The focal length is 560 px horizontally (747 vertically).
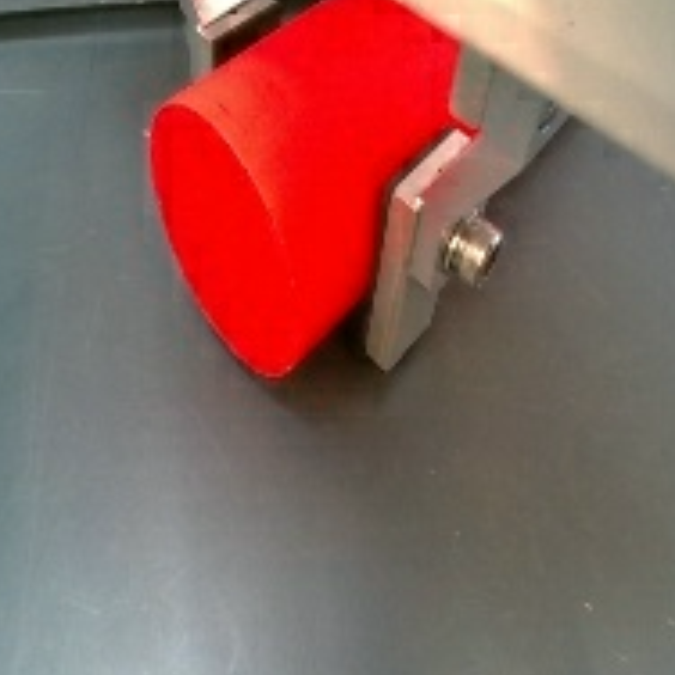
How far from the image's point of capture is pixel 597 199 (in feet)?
0.59

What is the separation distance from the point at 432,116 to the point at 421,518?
65mm

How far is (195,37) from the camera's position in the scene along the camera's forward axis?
132mm

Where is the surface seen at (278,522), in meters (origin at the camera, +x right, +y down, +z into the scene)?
(-0.013, 0.030, 0.122)

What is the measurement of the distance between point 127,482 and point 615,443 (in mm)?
114

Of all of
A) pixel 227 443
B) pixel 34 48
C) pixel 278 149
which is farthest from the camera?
pixel 34 48

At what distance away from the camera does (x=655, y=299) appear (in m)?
0.16

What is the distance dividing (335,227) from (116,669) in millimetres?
78

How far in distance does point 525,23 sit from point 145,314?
11.1 cm

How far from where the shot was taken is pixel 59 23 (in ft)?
0.69

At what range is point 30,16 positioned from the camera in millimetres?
207

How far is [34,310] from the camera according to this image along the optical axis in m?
0.14

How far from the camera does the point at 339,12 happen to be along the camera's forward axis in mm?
126

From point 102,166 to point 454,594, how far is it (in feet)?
0.46

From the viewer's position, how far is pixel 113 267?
0.15 meters

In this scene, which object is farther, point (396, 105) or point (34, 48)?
point (34, 48)

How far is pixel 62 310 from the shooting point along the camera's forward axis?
14.5cm

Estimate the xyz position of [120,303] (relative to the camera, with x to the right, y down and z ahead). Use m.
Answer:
(-0.059, -0.007, 0.148)

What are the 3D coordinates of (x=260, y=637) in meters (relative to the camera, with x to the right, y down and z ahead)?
(-0.015, 0.045, 0.109)

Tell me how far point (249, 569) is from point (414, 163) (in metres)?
0.07

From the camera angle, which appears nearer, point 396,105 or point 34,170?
point 396,105

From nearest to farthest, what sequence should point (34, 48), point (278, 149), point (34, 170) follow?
point (278, 149)
point (34, 170)
point (34, 48)

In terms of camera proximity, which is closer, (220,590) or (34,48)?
(220,590)
